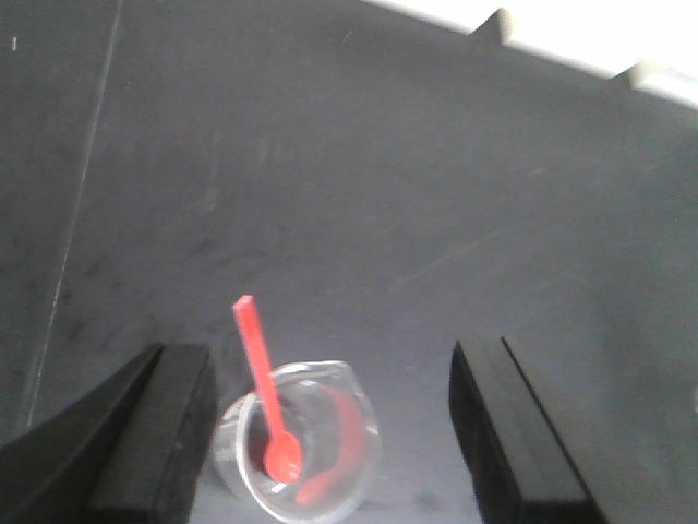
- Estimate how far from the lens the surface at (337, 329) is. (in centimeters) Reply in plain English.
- The camera is separated from the surface at (337, 329) by 31.3 cm.
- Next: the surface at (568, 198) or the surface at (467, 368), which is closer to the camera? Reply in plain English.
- Of the surface at (568, 198) and the surface at (467, 368), the one in front from the camera's view is the surface at (467, 368).
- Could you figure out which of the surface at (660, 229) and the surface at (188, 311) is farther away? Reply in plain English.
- Comparing how far the surface at (660, 229) and the surface at (188, 311) are from the camera, the farther is the surface at (660, 229).
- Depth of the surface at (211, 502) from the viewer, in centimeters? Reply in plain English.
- The camera sees the surface at (211, 502) at a depth of 25.4 cm.
